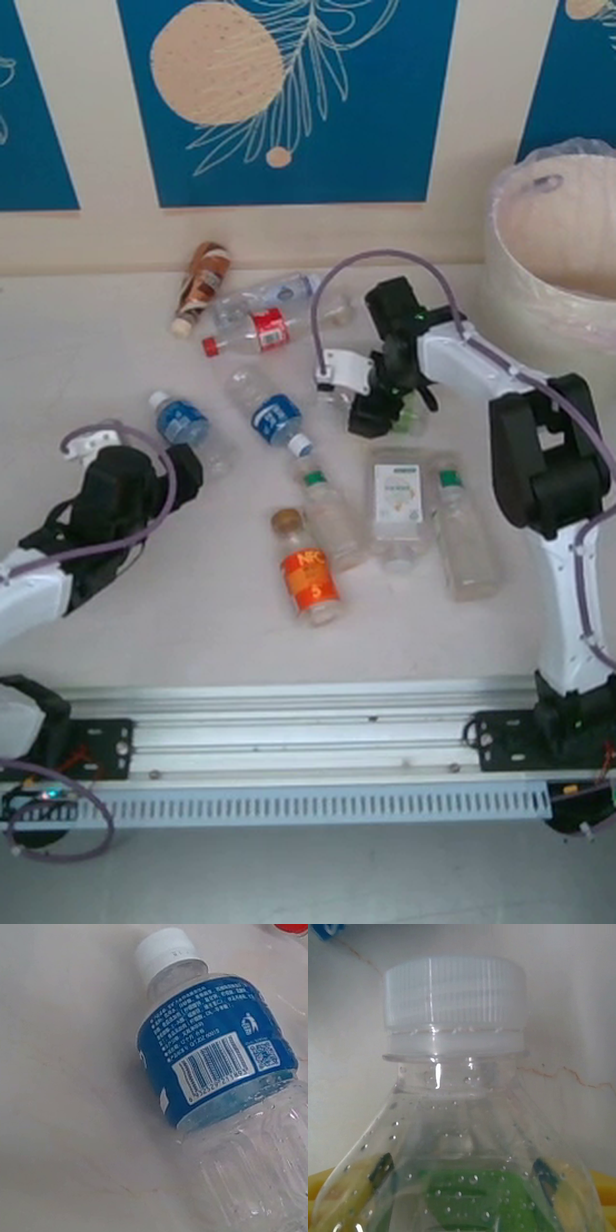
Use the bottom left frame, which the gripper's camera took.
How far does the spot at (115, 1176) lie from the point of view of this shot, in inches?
7.6 in
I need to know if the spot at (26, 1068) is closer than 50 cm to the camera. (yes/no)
yes
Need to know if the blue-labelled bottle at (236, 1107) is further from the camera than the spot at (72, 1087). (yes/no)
no
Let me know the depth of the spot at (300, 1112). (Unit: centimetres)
17.2 cm
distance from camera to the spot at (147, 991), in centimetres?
21.5 cm
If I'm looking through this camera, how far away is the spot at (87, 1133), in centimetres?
19.9 cm
